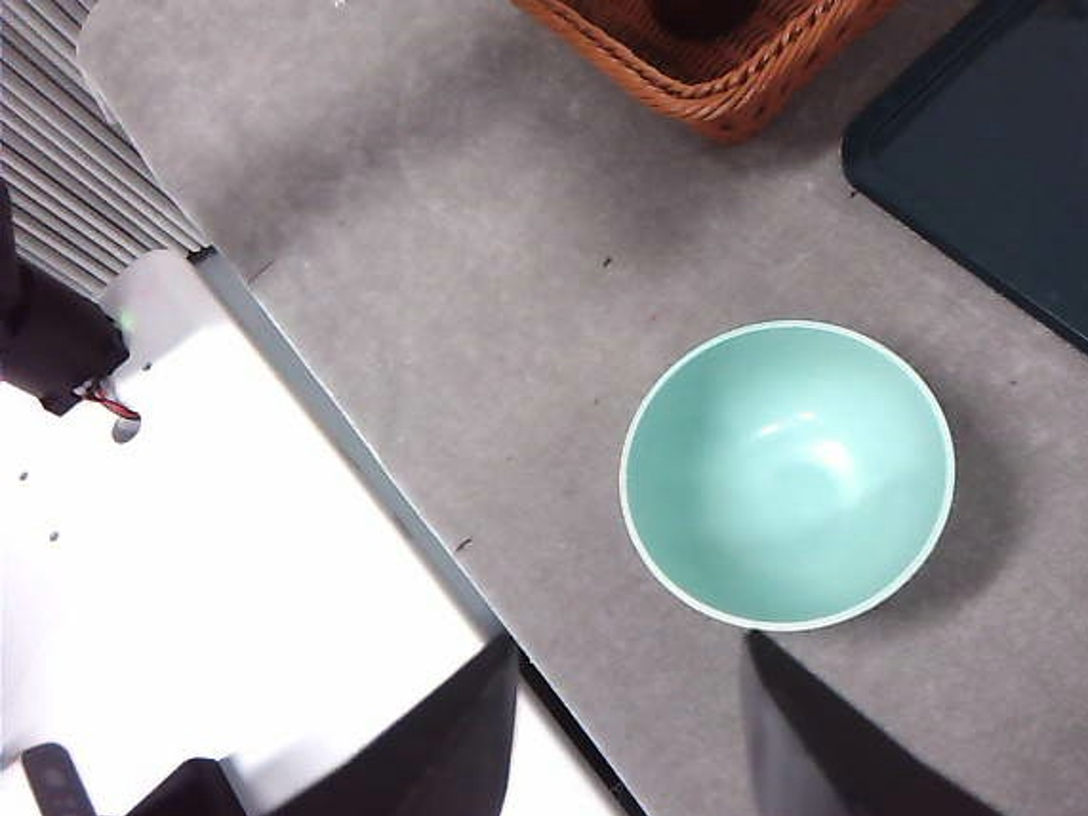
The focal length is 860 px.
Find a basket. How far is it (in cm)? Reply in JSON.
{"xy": [726, 84], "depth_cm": 37.2}
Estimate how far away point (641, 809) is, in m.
0.348
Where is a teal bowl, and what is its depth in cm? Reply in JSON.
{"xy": [785, 477], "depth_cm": 36.7}
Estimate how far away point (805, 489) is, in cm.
36.3
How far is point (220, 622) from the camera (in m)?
0.422
